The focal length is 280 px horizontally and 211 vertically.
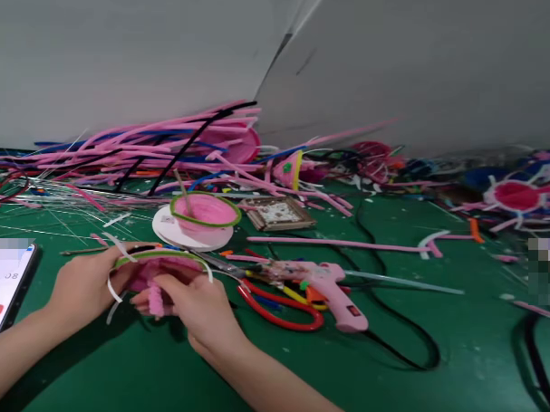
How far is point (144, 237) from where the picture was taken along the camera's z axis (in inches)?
14.59

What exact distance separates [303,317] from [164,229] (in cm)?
22.4

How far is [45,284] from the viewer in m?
0.24

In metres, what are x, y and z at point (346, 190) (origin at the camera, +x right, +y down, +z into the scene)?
(0.130, -0.037, 0.726)

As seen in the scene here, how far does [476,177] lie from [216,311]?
0.83m

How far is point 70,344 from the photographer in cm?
19.8

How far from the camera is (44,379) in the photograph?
0.530 feet

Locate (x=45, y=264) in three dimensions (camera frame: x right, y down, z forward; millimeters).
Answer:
(-258, 86, 261)

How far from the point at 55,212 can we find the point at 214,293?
0.955 feet

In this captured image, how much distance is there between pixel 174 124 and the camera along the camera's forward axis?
0.52 metres

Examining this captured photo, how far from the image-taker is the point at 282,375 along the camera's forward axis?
8.48 inches

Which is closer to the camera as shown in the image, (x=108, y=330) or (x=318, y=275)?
(x=108, y=330)

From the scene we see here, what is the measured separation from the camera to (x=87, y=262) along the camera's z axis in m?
0.22

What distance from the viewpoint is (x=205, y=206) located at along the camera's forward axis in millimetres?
442

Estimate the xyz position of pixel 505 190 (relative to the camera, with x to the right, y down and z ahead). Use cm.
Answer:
(41.1, -2.4, 83.8)

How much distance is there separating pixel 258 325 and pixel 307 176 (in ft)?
1.52

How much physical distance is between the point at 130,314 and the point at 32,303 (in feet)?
0.37

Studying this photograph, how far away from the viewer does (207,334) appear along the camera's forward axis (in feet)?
0.71

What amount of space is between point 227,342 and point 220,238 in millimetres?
217
